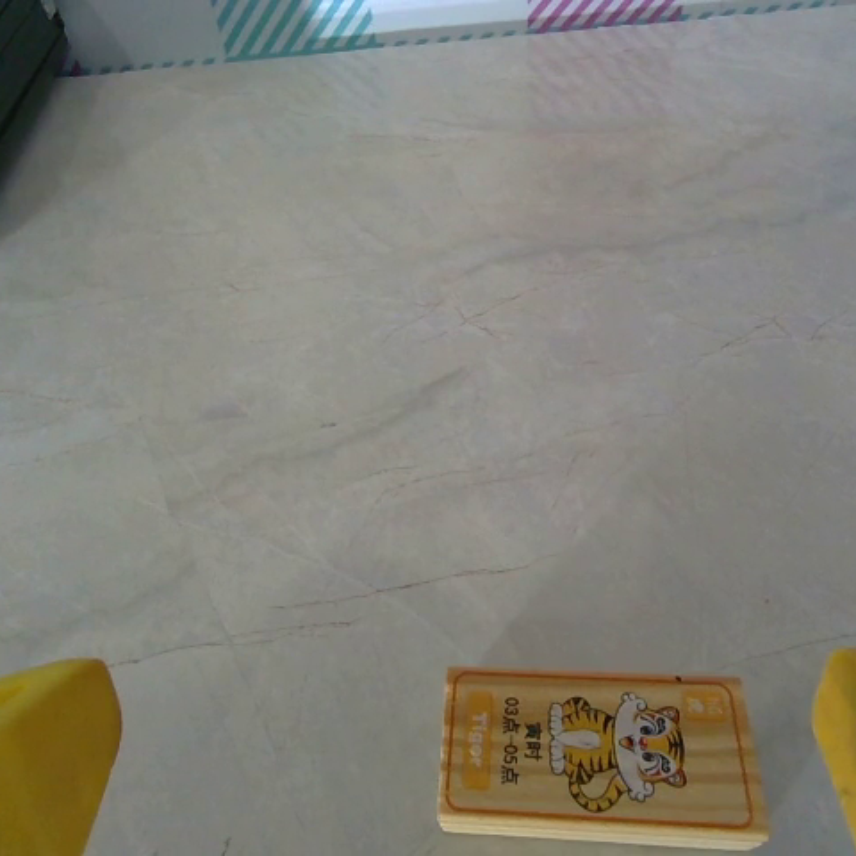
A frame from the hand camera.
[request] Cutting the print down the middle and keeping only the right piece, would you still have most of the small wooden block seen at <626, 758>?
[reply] Yes.
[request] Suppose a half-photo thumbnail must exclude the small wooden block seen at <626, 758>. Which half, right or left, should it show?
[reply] Left.
